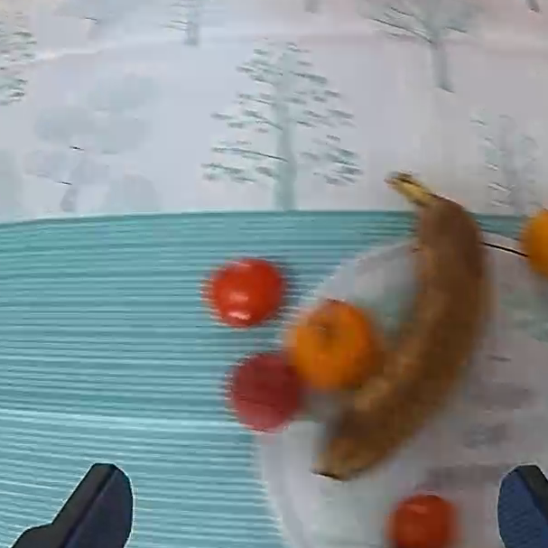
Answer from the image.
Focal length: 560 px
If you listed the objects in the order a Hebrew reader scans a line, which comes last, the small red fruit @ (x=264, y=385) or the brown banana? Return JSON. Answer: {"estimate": "the small red fruit"}
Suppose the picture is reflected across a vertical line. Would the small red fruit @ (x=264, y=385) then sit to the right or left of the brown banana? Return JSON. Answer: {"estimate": "right"}
